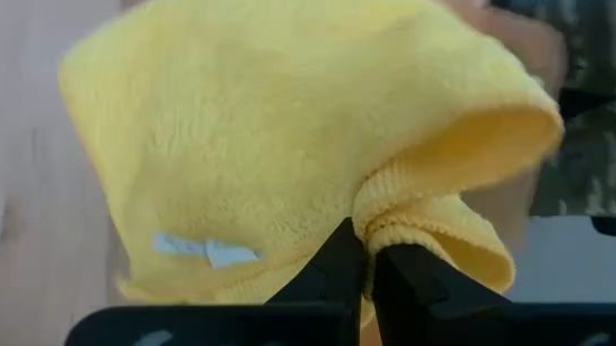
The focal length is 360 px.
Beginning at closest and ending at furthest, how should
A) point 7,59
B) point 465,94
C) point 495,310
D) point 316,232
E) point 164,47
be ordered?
point 495,310, point 465,94, point 316,232, point 164,47, point 7,59

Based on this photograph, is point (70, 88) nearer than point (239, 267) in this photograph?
No

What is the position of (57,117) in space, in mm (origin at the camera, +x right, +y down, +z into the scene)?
(-145, -32, 217)

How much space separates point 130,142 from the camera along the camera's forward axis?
0.136 m

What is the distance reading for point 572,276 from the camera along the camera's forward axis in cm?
122.4

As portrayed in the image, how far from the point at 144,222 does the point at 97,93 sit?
53 millimetres

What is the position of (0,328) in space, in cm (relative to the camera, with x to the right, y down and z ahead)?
(-18.1, 9.2, 22.4)

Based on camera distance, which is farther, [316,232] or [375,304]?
[316,232]

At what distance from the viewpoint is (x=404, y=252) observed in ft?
0.256

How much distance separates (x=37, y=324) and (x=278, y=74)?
8.77 inches

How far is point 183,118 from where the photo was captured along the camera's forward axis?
13.0 centimetres

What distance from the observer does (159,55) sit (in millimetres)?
137

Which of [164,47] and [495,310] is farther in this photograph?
[164,47]

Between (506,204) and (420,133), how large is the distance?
6.22 inches

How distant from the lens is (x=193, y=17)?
13.6cm

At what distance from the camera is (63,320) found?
0.229 metres

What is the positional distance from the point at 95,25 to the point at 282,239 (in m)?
0.186

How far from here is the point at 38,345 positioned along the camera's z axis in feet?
0.748

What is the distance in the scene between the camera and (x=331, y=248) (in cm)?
8.1

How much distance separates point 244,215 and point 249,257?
0.014m

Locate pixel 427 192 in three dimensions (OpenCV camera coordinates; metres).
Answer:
(0.030, 0.005, 0.090)

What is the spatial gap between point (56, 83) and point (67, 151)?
4.0 cm

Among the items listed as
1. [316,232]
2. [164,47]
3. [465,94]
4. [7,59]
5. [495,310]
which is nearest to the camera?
[495,310]
